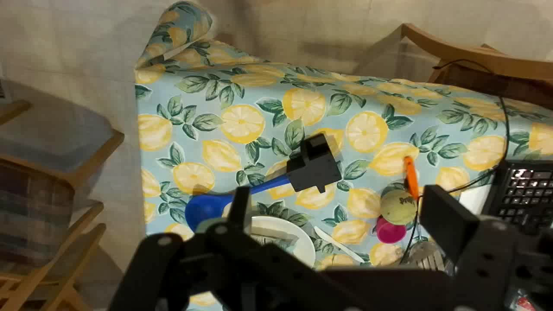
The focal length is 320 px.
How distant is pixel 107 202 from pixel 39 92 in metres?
0.570

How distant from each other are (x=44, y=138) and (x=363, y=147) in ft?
4.689

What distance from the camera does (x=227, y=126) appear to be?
1.849ft

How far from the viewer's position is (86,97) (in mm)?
1306

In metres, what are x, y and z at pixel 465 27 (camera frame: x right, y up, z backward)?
(0.716, 0.500, -1.215)

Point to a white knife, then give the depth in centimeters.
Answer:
(339, 245), 69.8 centimeters

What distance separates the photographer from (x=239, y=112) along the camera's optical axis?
55.1 cm

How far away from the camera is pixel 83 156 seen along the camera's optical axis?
4.706 feet

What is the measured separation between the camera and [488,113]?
1.909 ft

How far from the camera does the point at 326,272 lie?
96 millimetres

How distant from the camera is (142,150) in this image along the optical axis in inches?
22.94

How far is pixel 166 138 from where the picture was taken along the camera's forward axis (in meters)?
0.572

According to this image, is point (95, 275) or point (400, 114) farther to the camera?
point (95, 275)

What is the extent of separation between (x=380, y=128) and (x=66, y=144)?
1398mm

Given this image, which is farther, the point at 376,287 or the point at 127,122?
the point at 127,122

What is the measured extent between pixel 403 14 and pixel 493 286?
4.319 feet

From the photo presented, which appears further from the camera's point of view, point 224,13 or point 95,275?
point 95,275

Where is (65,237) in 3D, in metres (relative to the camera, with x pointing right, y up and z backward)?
(-0.830, -0.310, -1.235)
